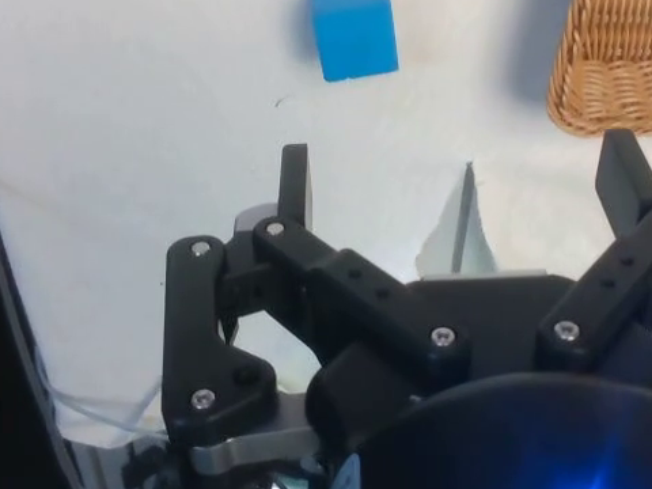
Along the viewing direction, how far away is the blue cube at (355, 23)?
Maybe 52.1 cm.

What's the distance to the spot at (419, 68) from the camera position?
Around 59.7 cm.

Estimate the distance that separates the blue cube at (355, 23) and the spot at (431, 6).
I get 7.4 cm.

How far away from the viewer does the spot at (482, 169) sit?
Estimated at 65.3 cm.

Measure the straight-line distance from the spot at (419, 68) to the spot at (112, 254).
Approximately 30.5 cm.

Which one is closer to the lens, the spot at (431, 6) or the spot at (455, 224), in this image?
The spot at (431, 6) is closer.

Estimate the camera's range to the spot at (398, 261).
It's roughly 71.3 cm from the lens.

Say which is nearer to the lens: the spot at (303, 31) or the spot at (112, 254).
Should be the spot at (303, 31).

